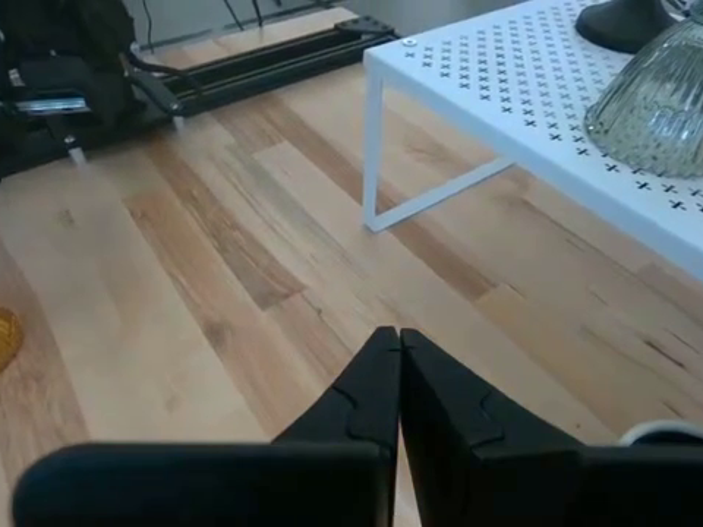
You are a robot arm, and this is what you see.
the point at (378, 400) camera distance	3 in
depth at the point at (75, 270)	15 in
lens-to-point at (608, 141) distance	9 in
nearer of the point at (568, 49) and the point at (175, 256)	the point at (568, 49)
